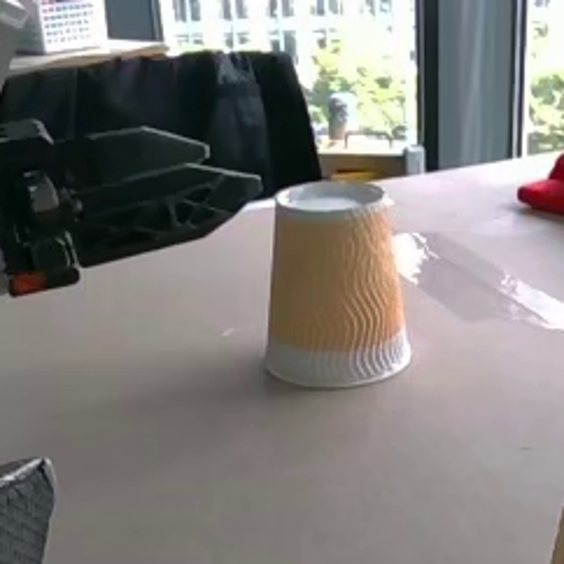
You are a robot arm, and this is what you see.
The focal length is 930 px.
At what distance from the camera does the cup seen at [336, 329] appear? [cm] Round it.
About 43cm

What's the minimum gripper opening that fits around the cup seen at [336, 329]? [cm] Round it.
About 6cm

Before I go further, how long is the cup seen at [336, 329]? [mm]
About 97mm

